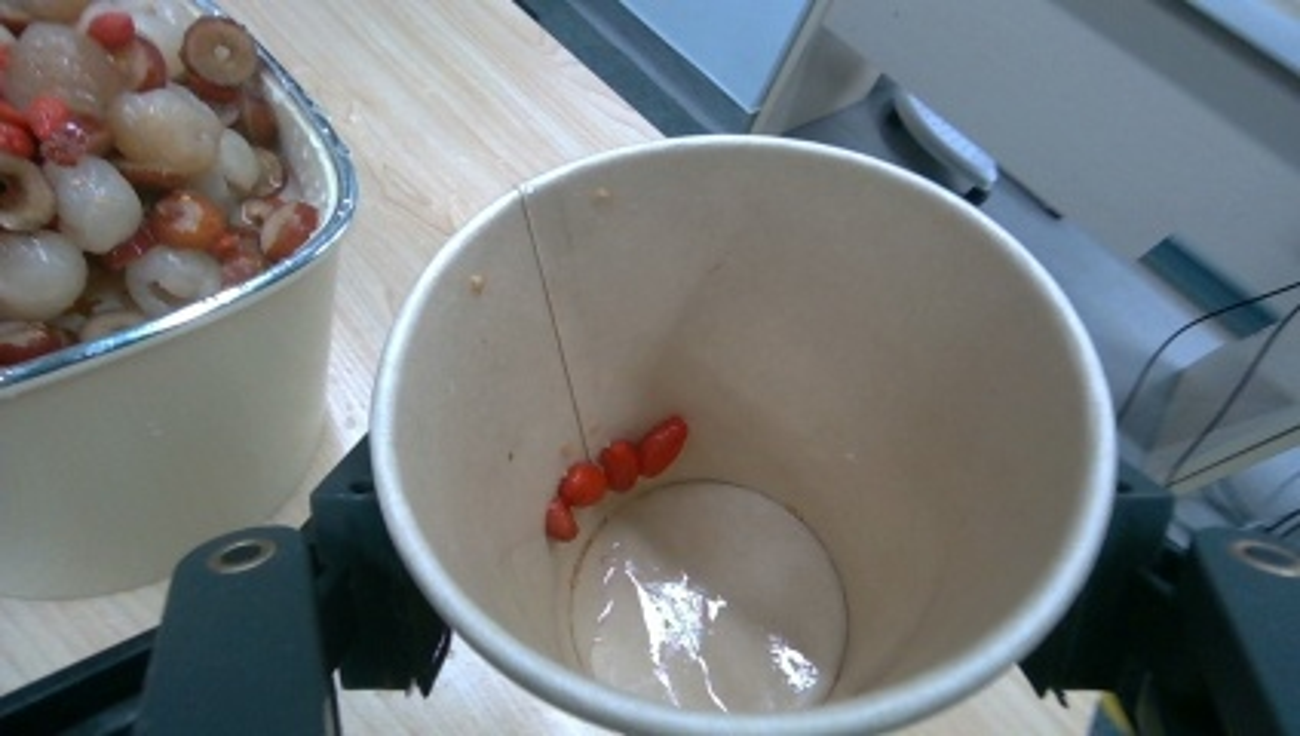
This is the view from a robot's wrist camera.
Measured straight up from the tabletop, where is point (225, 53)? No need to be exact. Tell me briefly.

Relative to the tabletop, the height of point (225, 53) is 13 centimeters.

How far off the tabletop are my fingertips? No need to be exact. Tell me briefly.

The tool tip's height over the tabletop is 17 centimeters.

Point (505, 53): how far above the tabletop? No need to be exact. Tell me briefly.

Measured up from the tabletop, point (505, 53) is at 0 centimeters.

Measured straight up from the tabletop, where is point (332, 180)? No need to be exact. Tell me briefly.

Point (332, 180) is 13 centimeters above the tabletop.

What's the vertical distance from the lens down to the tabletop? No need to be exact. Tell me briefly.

The camera is 26 centimeters above the tabletop.

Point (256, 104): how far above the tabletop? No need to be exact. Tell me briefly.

Relative to the tabletop, the height of point (256, 104) is 12 centimeters.

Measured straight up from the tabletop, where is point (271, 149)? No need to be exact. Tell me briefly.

Measured up from the tabletop, point (271, 149) is at 11 centimeters.

